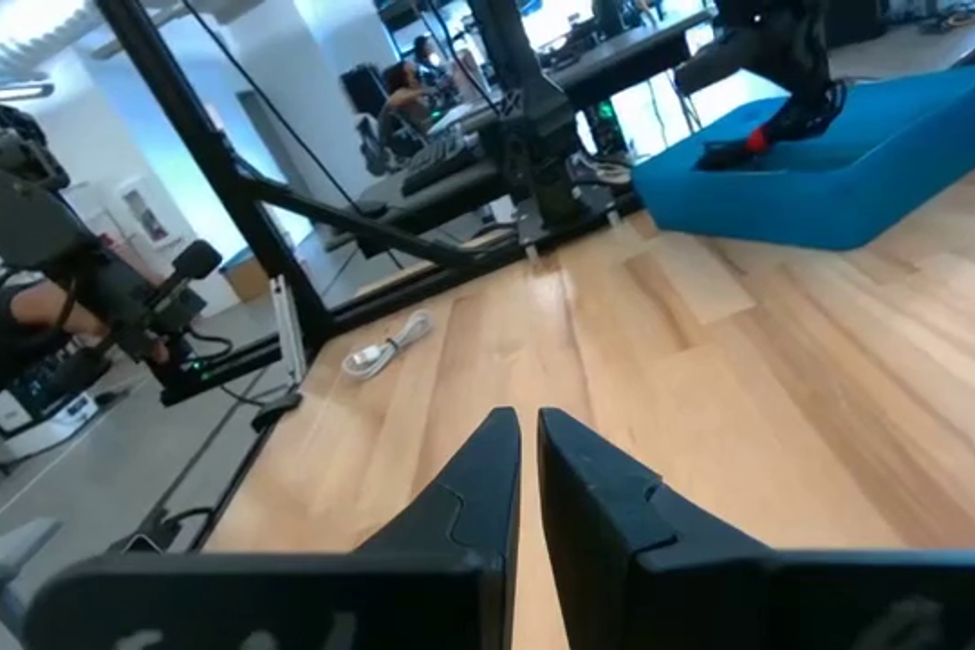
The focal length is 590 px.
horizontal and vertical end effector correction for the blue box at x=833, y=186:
24 cm to the right and 0 cm up
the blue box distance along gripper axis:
33 cm
